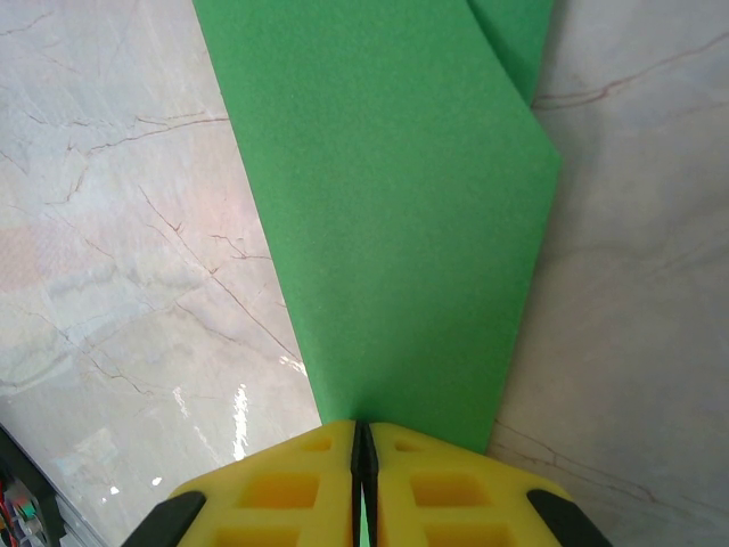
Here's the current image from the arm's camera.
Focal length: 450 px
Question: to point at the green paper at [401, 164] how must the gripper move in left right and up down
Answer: 0.5 cm right, 5.8 cm up

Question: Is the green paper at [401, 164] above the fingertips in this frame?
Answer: yes

